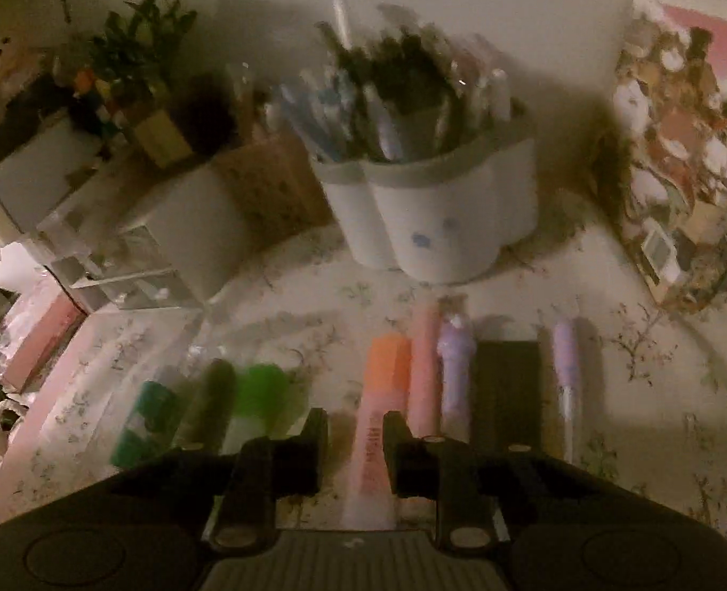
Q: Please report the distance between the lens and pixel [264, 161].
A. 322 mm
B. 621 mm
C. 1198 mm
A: A.
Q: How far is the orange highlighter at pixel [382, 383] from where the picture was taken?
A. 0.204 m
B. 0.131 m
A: A.
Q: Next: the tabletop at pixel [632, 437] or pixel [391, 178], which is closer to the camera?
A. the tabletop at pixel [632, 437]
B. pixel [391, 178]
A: A.
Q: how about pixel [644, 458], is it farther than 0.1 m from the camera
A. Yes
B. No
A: A.
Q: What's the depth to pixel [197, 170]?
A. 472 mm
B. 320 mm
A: B.
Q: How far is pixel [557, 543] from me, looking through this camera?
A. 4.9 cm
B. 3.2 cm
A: A.
